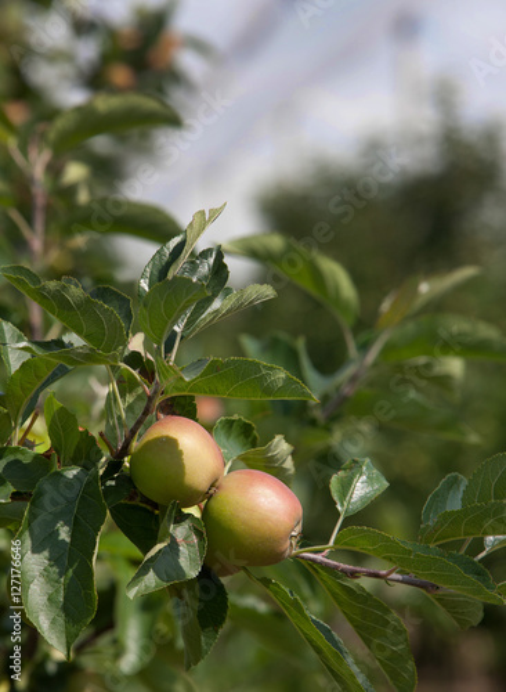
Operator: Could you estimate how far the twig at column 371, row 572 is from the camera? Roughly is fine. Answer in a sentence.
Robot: The twig at column 371, row 572 appears at a camera distance of 50 centimetres.
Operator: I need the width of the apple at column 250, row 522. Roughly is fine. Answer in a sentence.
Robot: The apple at column 250, row 522 is roughly 5 centimetres across.
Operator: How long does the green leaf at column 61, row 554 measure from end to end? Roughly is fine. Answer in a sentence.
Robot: The length of the green leaf at column 61, row 554 is about 8 centimetres.
